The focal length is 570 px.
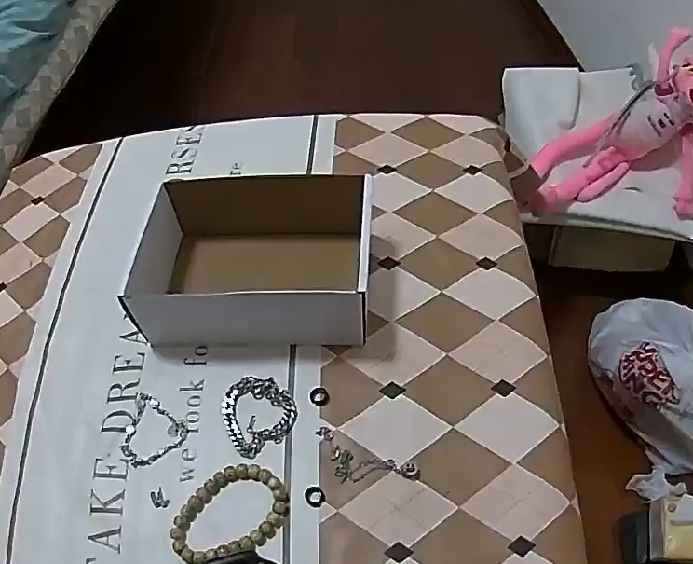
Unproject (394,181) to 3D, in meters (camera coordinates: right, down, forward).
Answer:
(0.044, -0.098, 0.548)

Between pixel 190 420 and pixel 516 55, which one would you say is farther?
pixel 516 55

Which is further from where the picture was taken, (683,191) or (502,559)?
(683,191)

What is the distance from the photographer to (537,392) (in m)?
0.406

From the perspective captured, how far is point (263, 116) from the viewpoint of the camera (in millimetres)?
1358

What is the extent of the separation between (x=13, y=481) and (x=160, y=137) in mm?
392

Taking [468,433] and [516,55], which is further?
[516,55]

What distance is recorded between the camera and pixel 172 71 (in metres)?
1.524

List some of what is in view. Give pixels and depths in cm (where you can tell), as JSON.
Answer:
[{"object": "thin silver chain", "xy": [151, 432]}, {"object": "pink plush toy", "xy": [643, 130], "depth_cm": 86.5}, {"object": "white plastic bag", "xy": [671, 382], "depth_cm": 68.0}, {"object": "small silver necklace", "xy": [368, 464]}, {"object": "wooden bead bracelet", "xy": [230, 515]}, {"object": "thick silver chain bracelet", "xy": [261, 415]}]

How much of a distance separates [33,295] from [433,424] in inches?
15.25

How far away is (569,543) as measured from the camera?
336 millimetres

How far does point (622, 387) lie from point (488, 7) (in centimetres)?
143.3

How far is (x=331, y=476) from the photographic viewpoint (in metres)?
0.377

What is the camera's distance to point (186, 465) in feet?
1.272

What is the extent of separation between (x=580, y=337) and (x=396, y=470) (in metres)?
0.662

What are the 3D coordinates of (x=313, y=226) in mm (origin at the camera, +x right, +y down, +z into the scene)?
(-29, -48, 501)

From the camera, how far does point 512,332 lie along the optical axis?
0.439 m

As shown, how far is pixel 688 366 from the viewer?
694 millimetres
